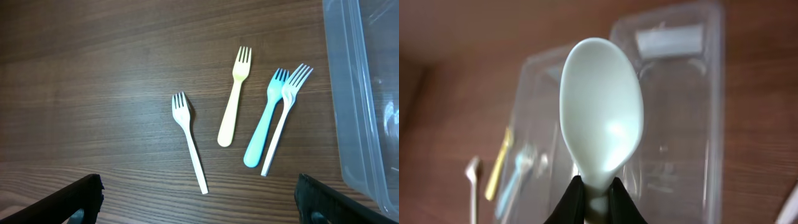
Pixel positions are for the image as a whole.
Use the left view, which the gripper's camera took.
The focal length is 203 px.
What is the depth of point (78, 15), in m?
0.433
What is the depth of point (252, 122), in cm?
31.2
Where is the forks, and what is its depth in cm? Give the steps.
Location: (234, 100)
Opposite edges: (222, 146), (247, 46)
Apparent size = sqrt((247 - 222)^2 + (146 - 46)^2) = 103 px
Physical size: about 16.7 cm
Depth = focal length * physical size / apparent size = 203 * 16.7 / 103 = 32.9 cm
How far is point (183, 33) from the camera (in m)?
0.366
